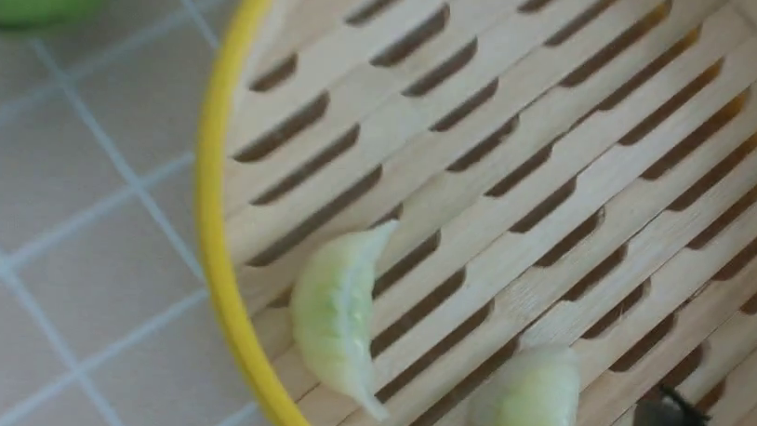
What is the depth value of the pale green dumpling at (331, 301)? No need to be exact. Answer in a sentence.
The pale green dumpling at (331, 301) is at a depth of 227 mm.
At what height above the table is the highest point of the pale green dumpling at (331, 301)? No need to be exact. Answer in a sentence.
Measured up from the table, the highest point of the pale green dumpling at (331, 301) is at 47 mm.
